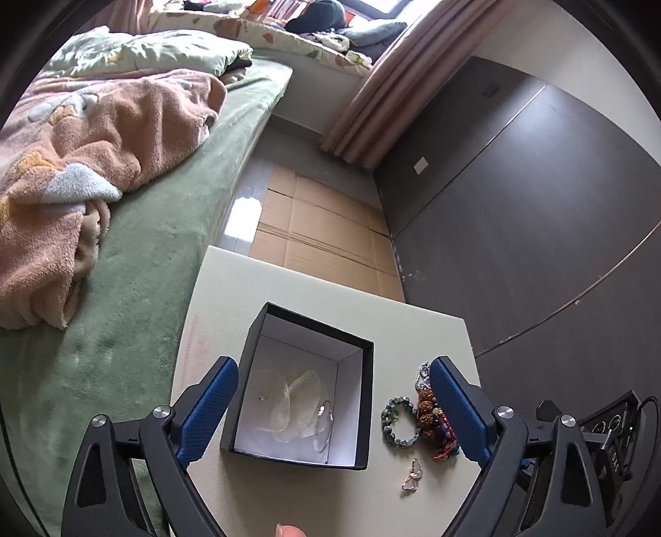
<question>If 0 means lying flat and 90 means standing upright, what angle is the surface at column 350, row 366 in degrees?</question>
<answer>90°.</answer>
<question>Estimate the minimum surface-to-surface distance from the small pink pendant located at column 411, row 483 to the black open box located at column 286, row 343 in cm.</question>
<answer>9.2 cm.</answer>
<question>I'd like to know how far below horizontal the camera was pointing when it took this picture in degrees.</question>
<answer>42°.</answer>
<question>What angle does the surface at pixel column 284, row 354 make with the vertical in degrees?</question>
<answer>87°.</answer>
